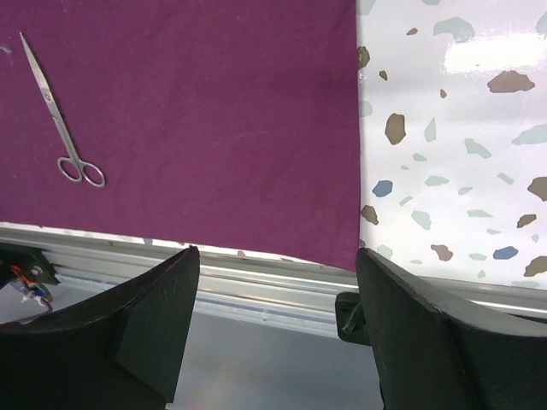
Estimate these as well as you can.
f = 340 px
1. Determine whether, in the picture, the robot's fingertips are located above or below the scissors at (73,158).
below
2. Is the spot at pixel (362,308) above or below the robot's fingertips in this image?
below
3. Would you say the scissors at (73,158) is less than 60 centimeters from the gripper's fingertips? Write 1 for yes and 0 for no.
1
